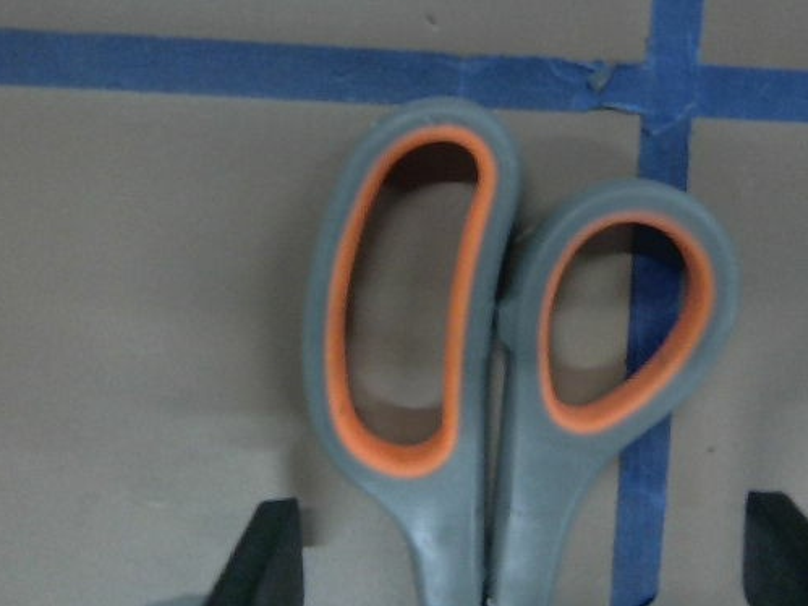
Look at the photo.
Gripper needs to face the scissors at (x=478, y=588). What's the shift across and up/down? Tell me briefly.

About 8 millimeters to the left and 7 millimeters down.

